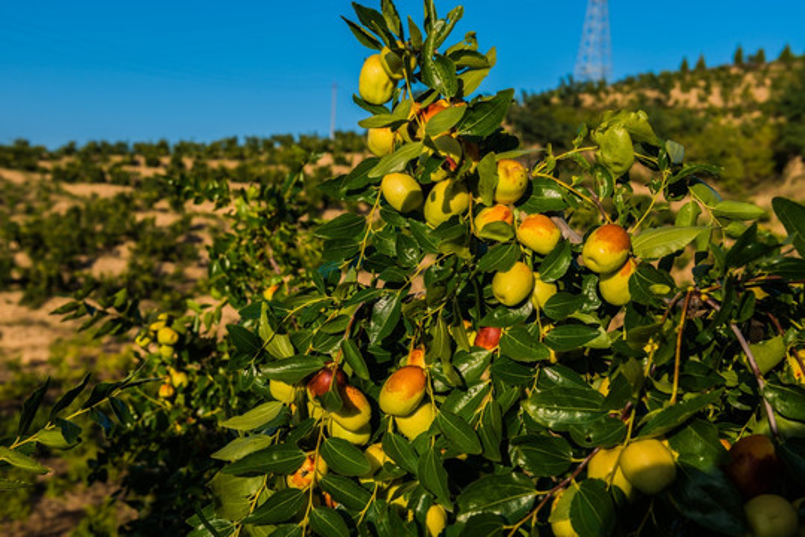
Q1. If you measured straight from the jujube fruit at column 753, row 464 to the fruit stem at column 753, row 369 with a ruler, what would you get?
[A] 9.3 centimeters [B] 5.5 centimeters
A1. B

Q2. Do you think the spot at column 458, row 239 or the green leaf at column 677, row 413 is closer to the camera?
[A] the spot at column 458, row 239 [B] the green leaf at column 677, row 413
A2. B

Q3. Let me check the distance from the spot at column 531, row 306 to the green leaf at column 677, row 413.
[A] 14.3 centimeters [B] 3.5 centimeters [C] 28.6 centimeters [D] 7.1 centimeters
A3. A

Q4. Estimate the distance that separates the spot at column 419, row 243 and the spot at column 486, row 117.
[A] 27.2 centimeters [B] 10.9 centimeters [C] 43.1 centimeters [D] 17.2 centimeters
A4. B

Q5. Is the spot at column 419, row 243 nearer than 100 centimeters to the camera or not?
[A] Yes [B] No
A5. A

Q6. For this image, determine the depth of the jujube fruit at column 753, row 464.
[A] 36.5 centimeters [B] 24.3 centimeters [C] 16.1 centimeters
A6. A

